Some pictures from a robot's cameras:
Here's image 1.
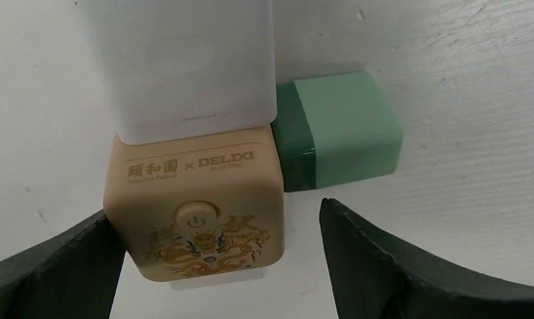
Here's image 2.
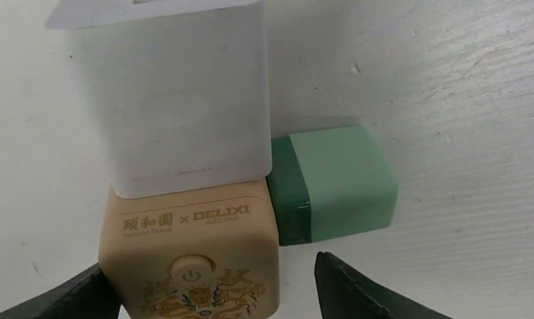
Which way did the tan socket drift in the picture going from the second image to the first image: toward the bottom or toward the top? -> toward the top
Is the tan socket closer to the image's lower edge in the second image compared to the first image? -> yes
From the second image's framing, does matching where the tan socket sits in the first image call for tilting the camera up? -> no
